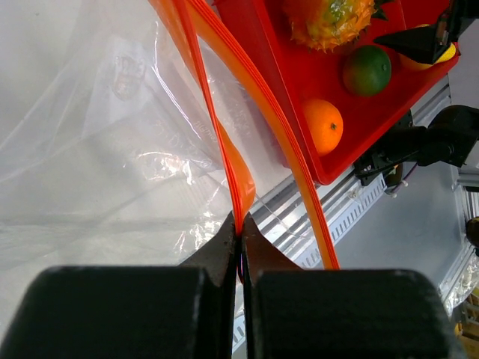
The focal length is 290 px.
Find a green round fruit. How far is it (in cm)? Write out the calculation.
Pixel: (367, 70)
Edges: (367, 45), (367, 96)
Apparent size = 96 − 45 = 51 px
Real size ≈ 7.1 cm
Distance from the camera = focal length × real size / apparent size = 290 × 7.1 / 51 = 40.4 cm
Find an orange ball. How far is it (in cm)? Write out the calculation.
Pixel: (323, 116)
Edges: (317, 99), (334, 148)
Apparent size = √((334 − 317)² + (148 − 99)²) = 52 px
Real size ≈ 6.3 cm
Distance from the camera = focal length × real size / apparent size = 290 × 6.3 / 52 = 35.1 cm
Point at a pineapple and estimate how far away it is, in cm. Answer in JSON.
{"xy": [323, 24], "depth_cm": 32.5}
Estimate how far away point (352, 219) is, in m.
0.510
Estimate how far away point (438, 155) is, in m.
0.454
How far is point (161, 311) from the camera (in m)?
0.032
